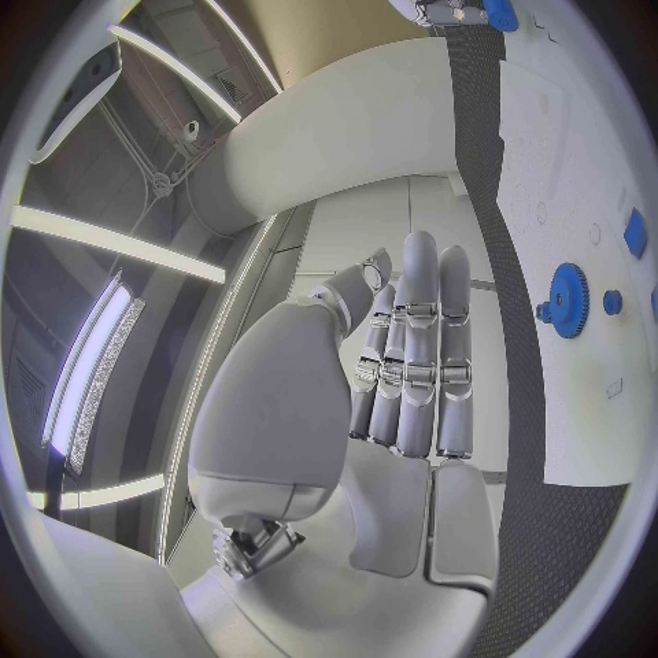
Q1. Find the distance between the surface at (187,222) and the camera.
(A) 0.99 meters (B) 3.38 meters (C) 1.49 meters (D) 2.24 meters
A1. (C)

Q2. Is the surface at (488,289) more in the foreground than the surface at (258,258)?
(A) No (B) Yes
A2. (B)

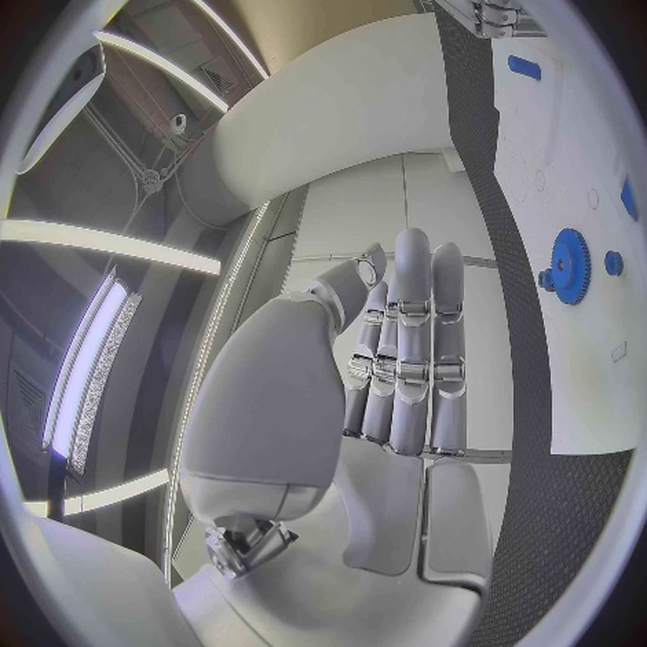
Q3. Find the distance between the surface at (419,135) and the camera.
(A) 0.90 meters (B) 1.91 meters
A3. (A)

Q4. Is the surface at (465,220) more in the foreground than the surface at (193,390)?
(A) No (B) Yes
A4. (B)

